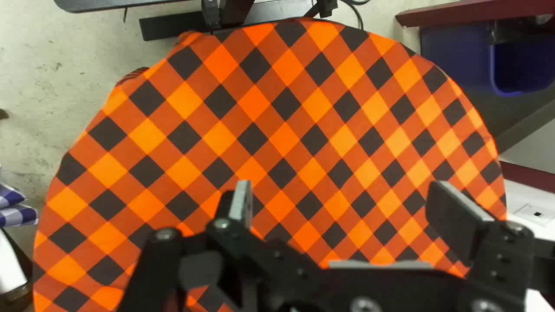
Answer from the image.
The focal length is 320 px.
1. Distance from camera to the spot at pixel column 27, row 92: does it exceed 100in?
No.
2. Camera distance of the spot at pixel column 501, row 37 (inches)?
42
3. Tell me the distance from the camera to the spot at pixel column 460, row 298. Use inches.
3
